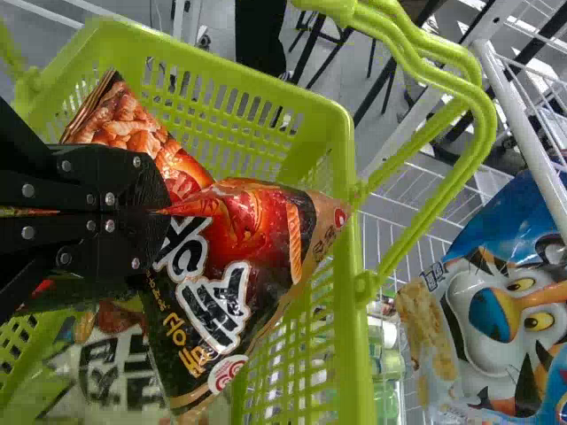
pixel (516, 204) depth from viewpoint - 378mm.
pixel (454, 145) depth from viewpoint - 2139mm.
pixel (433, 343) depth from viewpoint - 395mm.
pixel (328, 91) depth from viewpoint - 2107mm.
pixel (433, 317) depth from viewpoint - 404mm.
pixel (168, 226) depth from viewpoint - 171mm.
